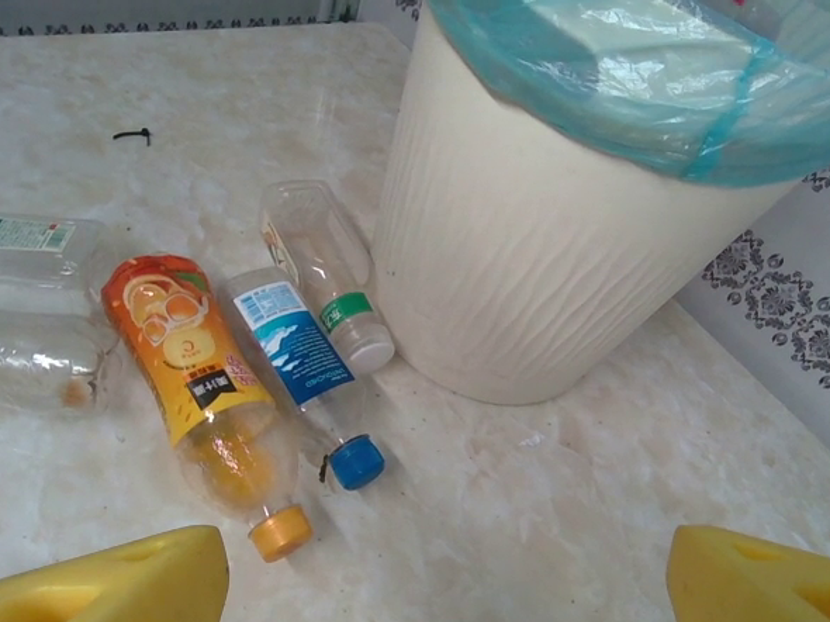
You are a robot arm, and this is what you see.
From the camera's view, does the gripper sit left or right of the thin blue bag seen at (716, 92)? left
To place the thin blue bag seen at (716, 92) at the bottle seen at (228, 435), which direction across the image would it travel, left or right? left
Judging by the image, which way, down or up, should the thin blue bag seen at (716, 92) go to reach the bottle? down
